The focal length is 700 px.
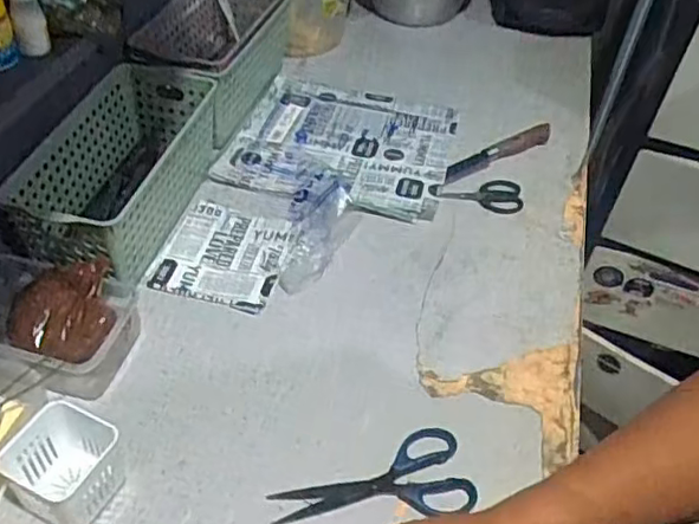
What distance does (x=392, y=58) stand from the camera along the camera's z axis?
1234 mm

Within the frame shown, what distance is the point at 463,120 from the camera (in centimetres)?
102.2

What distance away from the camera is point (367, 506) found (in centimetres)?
59.5

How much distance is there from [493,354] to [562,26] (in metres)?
0.74

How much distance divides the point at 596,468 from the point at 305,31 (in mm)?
903

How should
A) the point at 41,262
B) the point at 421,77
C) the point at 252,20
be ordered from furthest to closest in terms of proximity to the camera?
the point at 421,77 > the point at 252,20 > the point at 41,262

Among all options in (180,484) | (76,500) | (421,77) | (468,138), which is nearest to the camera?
(76,500)

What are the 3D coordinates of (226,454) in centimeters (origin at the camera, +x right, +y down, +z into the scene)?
(-11.1, 17.3, 62.9)

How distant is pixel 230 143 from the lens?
93.5cm

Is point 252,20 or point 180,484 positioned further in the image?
point 252,20

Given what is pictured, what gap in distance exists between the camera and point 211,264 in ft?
2.61

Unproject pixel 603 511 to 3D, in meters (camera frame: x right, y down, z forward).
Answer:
(0.161, 0.158, 0.448)

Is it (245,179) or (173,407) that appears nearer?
(173,407)

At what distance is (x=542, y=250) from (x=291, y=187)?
0.32m

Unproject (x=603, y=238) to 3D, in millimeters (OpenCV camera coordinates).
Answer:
(419, -39, 1151)

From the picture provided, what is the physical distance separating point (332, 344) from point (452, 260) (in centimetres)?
18.4

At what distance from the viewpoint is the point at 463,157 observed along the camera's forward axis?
0.97m

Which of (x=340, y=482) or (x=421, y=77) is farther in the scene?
(x=421, y=77)

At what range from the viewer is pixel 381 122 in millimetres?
1002

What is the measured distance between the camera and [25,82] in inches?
25.09

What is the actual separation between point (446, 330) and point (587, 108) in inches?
24.90

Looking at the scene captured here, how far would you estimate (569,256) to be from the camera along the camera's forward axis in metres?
0.85

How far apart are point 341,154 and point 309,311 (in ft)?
0.94
